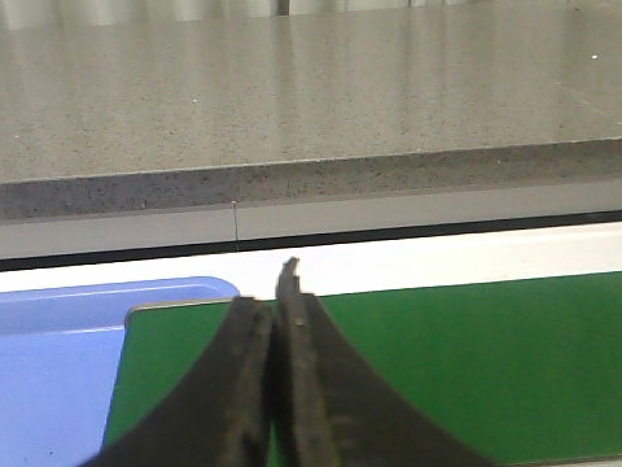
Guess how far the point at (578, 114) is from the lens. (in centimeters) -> 65.9 centimeters
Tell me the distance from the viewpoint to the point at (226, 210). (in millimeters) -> 607 millimeters
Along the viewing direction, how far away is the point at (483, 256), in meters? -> 0.618 meters
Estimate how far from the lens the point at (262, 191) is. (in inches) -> 23.6 inches
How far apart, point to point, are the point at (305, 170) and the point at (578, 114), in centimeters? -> 29.1 centimeters
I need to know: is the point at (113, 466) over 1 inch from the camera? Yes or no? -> yes
